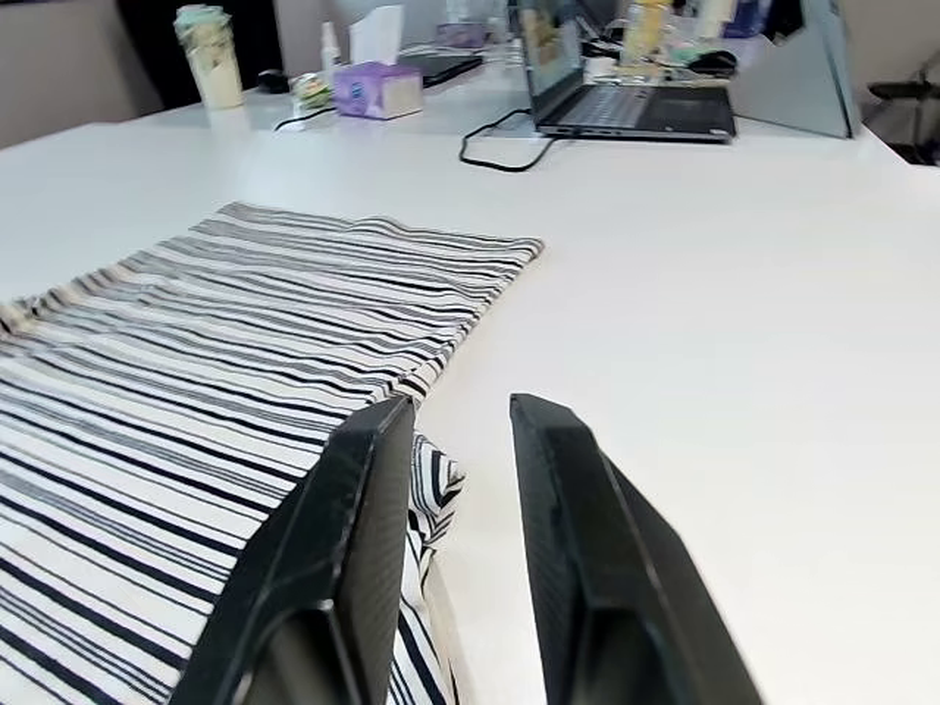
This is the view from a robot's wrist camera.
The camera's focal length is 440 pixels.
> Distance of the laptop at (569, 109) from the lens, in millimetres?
Depth: 678 millimetres.
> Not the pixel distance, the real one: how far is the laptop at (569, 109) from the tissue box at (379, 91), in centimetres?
~29.5 centimetres
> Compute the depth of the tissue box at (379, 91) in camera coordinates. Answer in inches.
About 27.5 inches.
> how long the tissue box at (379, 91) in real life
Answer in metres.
Approximately 0.145 metres.
